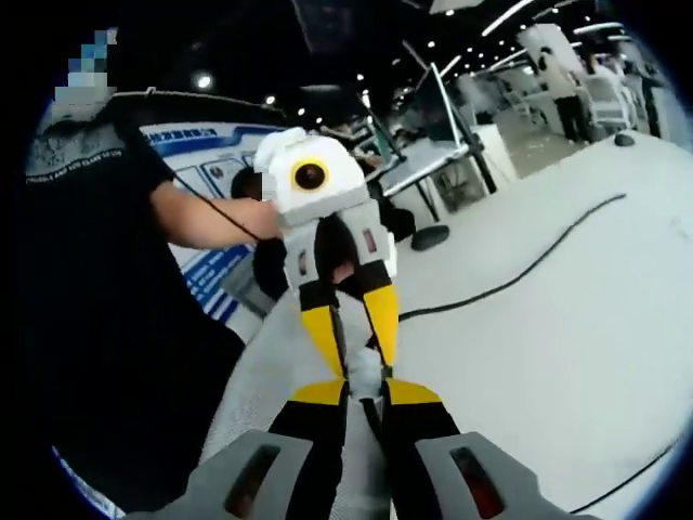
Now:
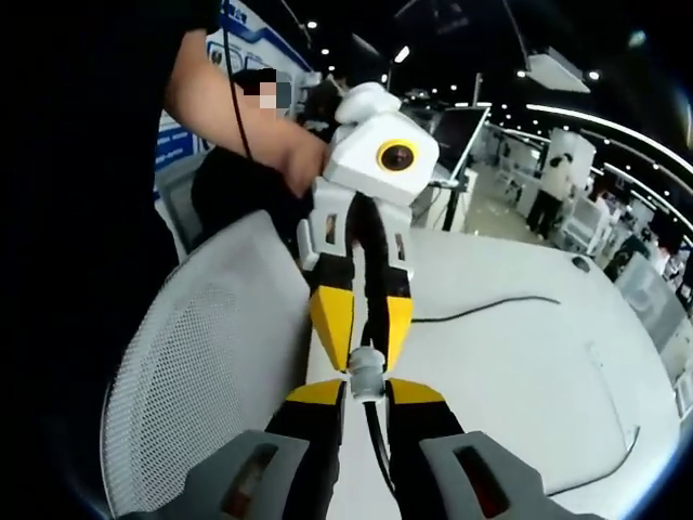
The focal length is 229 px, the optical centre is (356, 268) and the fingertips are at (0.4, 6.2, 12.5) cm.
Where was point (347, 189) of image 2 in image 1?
[308, 222]
